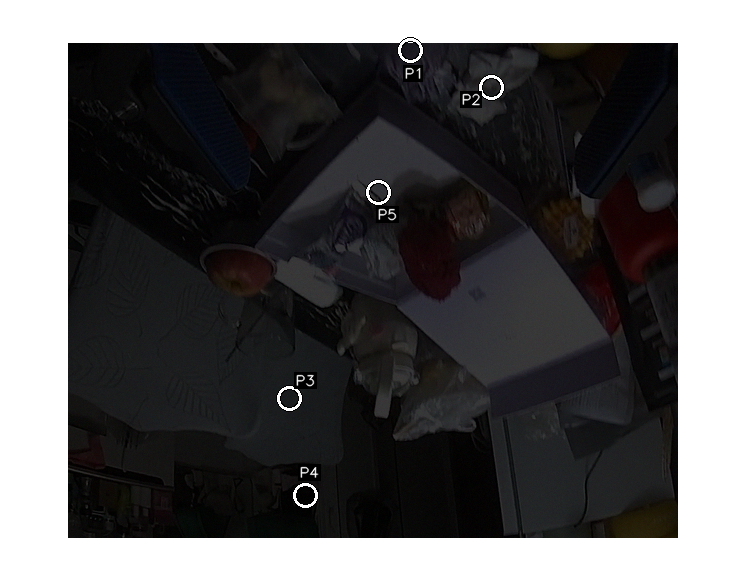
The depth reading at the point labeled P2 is 31 cm.
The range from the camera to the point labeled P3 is 102 cm.
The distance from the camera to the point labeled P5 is 45 cm.
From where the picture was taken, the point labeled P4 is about 194 cm away.
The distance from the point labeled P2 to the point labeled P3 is 91 cm.
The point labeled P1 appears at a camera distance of 26 cm.
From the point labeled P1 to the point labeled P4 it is 215 cm.
